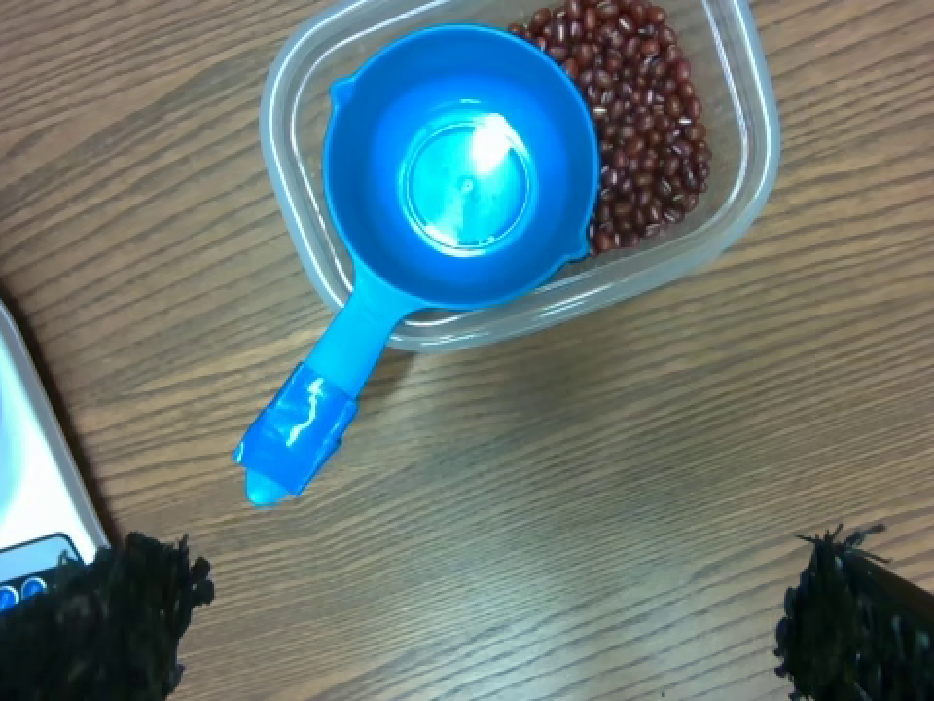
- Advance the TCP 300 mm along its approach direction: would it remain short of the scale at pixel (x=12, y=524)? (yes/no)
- no
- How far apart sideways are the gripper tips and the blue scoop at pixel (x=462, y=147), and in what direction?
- left by 0.014 m
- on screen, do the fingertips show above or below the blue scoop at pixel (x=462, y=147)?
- below
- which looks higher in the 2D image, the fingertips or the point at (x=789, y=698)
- the fingertips
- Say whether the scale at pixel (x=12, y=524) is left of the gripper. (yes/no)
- yes
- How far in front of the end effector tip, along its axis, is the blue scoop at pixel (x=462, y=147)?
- 0.159 m
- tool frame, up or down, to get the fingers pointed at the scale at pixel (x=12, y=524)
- down
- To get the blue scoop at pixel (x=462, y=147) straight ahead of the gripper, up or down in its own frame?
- up
